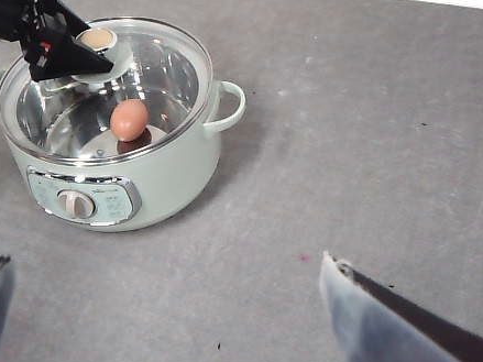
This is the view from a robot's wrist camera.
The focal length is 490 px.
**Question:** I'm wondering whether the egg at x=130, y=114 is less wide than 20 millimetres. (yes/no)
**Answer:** no

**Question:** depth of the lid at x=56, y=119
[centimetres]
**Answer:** about 61.9 centimetres

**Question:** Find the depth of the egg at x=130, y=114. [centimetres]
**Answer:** about 58.3 centimetres

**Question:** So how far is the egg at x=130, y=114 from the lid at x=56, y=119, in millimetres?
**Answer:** about 102 millimetres

